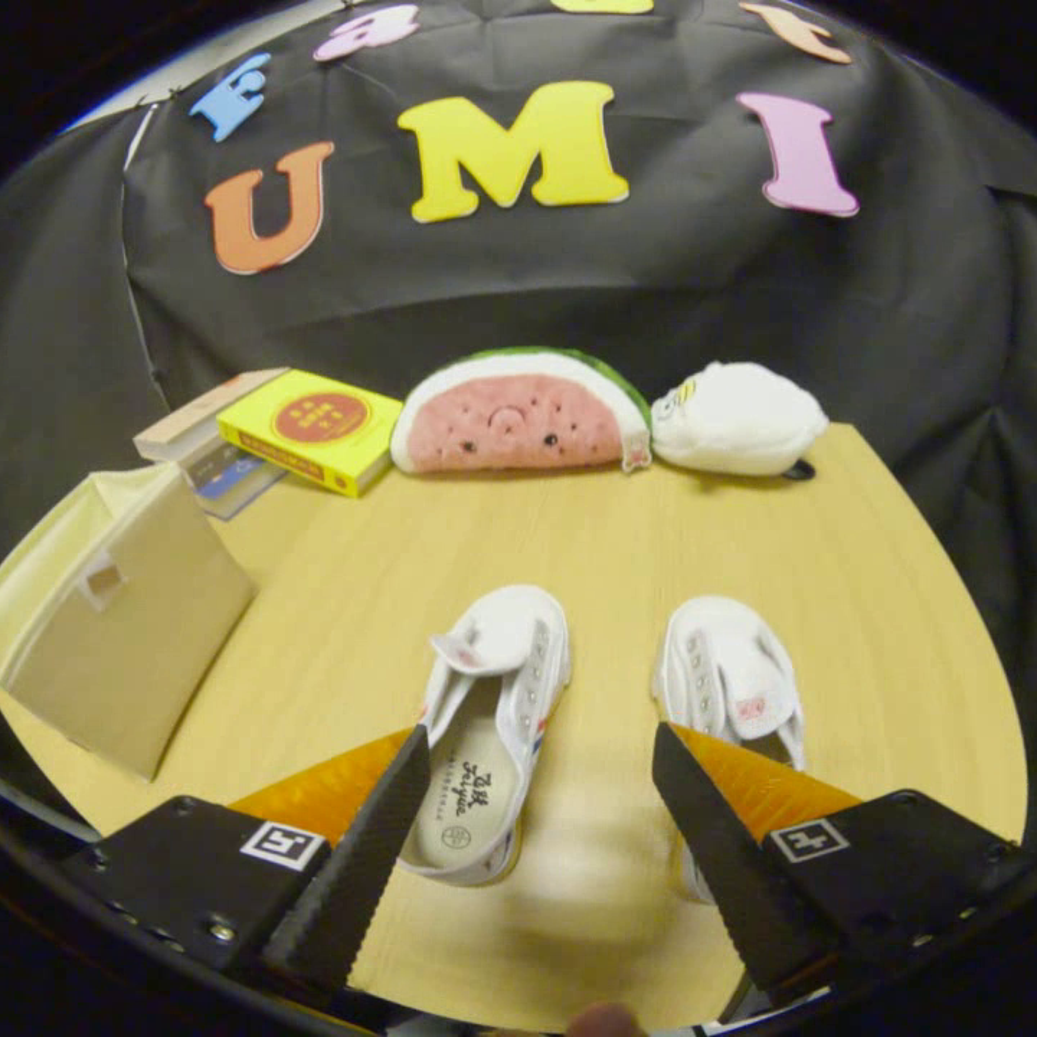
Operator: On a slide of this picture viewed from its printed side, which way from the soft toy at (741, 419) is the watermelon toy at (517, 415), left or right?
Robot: left
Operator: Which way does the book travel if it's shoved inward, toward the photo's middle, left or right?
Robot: right
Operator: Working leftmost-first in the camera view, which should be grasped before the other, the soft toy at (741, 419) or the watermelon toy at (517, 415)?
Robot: the watermelon toy
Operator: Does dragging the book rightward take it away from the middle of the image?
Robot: no
